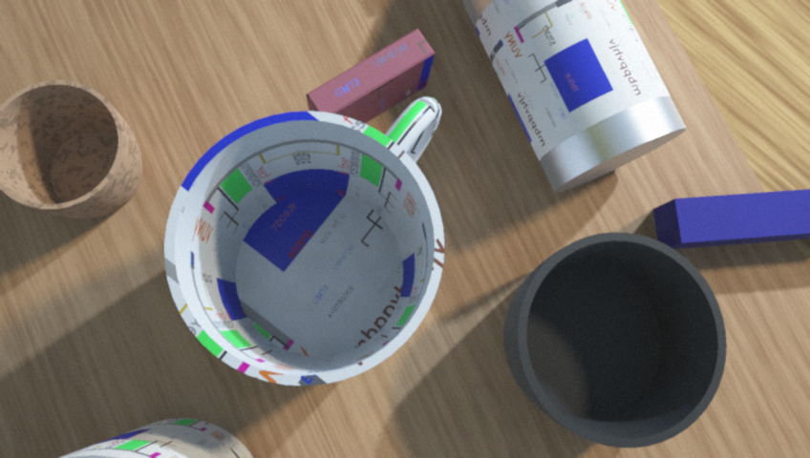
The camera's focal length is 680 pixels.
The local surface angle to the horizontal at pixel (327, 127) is 90°.
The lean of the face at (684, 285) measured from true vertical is 3°.
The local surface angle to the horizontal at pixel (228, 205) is 87°.
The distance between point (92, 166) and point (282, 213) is 3.5 in.
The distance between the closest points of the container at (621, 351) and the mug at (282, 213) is 1.5 in.
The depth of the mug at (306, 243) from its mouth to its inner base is 3.3 in.
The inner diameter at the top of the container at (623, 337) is 3.0 in.
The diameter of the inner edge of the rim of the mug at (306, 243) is 3.3 in.
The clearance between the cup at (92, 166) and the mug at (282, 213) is 1.7 in.
